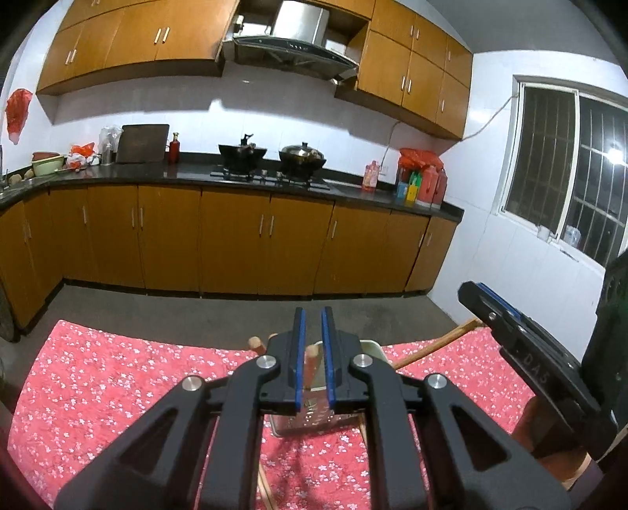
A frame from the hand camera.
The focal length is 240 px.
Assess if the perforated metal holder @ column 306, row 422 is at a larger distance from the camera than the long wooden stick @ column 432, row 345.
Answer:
Yes.
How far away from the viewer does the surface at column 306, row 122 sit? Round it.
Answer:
About 165 cm.
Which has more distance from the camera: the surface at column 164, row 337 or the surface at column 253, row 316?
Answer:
The surface at column 253, row 316.
